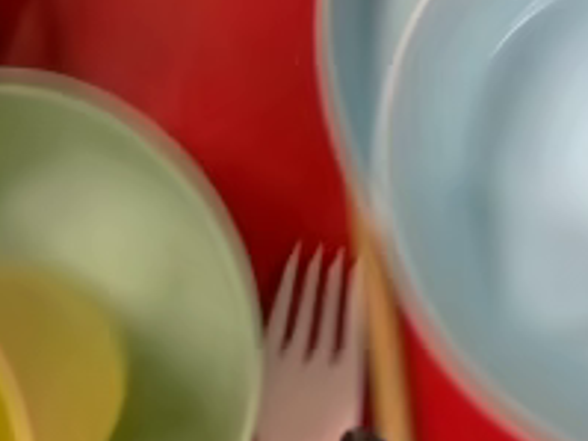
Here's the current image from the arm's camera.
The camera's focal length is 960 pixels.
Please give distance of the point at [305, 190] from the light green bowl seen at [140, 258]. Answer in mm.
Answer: approx. 46 mm
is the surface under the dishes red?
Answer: Yes, it's red.
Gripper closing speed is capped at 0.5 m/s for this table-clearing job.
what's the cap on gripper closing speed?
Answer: 0.5 m/s
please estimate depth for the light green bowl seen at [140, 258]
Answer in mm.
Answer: approx. 248 mm
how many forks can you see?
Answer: There is one fork.
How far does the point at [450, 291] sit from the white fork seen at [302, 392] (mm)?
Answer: approx. 43 mm
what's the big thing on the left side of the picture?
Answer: A light green bowl
